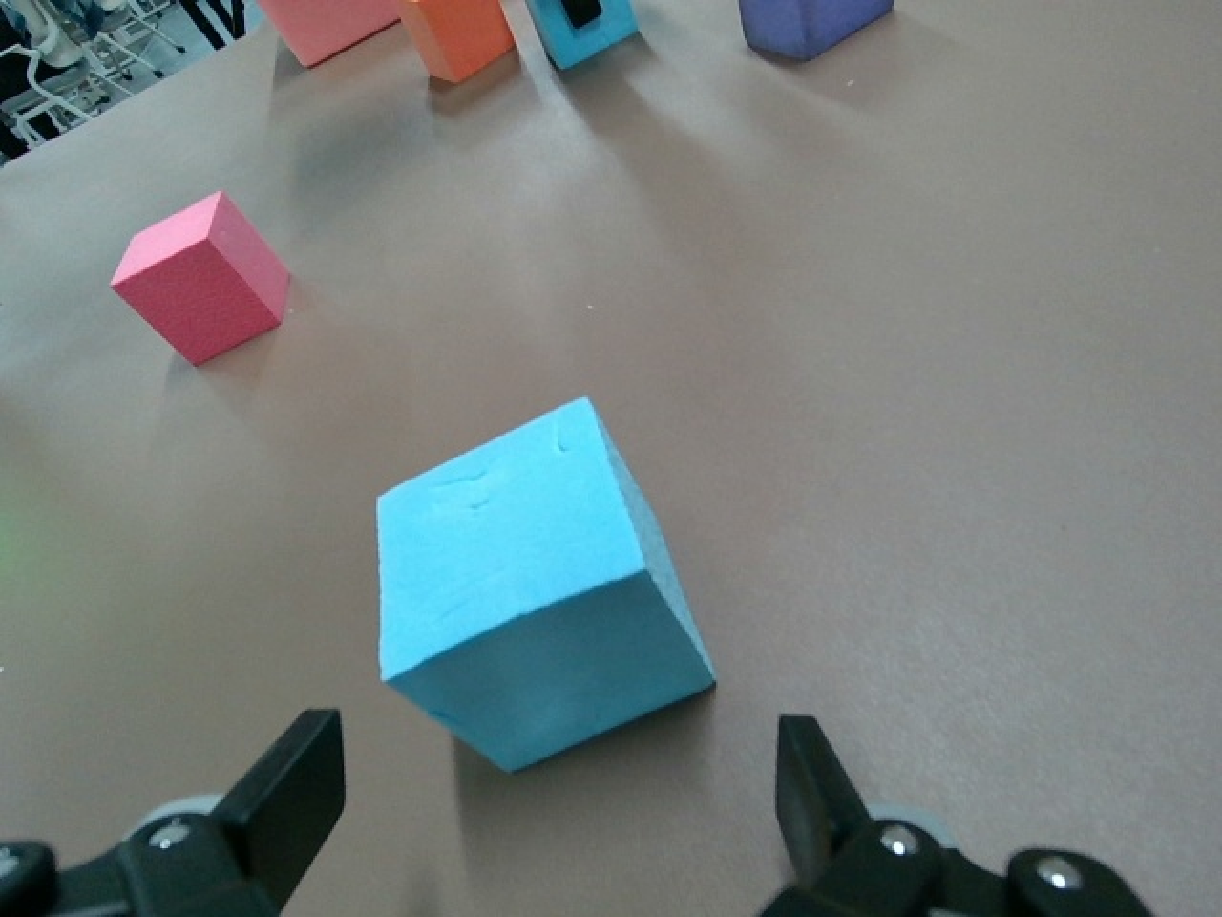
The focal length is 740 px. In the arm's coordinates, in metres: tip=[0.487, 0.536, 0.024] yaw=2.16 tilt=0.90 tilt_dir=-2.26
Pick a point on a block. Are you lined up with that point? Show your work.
Block: pixel (541, 629)
Going straight down, the gripper lands at: (621, 780)
Gap right in the picture ≈ 0.001 m
Gap up in the picture ≈ 0.015 m
Picture right, in the arm's axes = (cos(yaw), sin(yaw)) = (cos(2.16), sin(2.16)) = (-0.556, 0.831)
Picture up, in the arm's axes = (-sin(yaw), cos(yaw)) = (-0.831, -0.556)
Move = gap right × picture right + gap up × picture up = 0.001 × (-0.556, 0.831) + 0.015 × (-0.831, -0.556) = (-0.013, -0.008) m
Target = tip + move = (0.487, 0.536) + (-0.013, -0.008) = (0.474, 0.528) m
Distance to move = √((-0.013)² + (-0.008)²) = 0.015 m
Lined up (within 0.02 m)? 0.015 < 0.02, so yes
